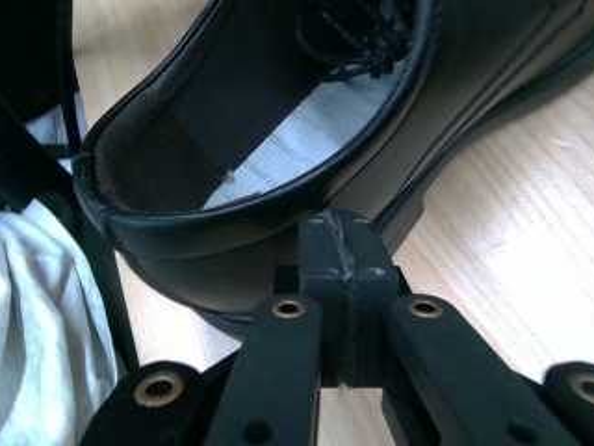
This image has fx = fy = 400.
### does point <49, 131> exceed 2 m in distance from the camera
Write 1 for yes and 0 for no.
0

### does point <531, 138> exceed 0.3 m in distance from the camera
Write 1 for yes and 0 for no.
0

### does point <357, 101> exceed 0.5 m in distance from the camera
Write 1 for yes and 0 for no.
0

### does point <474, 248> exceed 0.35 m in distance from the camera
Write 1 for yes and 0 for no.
0

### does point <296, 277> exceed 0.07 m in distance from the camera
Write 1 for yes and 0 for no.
1

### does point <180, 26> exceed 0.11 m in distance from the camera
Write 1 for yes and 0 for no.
1

